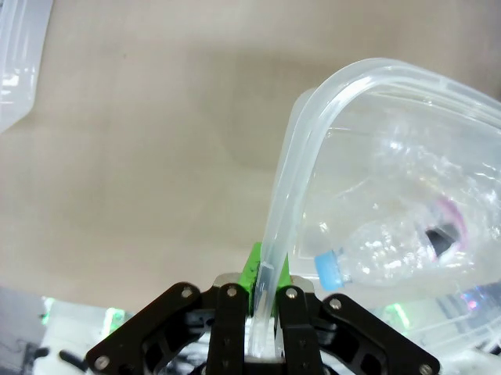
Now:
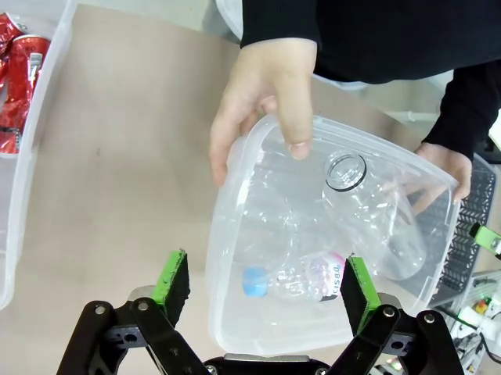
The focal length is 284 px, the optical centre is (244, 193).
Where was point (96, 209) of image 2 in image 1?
[116, 24]
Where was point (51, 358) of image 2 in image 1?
[59, 236]
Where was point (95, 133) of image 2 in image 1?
out of view
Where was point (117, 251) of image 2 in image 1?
[142, 77]
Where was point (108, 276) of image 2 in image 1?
[129, 111]
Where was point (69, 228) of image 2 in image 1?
[81, 51]
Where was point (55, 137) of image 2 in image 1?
out of view
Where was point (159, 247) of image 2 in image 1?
[200, 71]
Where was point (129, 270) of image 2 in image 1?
[158, 102]
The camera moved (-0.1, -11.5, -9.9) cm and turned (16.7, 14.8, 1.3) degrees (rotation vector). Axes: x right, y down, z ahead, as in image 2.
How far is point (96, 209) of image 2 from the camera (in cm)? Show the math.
Match in image 1: (116, 24)
Lens distortion: too large to triangulate
Depth by eye ≈ 31.7 cm
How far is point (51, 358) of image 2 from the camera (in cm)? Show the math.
Match in image 1: (59, 236)
Lens distortion: too large to triangulate
Depth by eye ≈ 29.7 cm
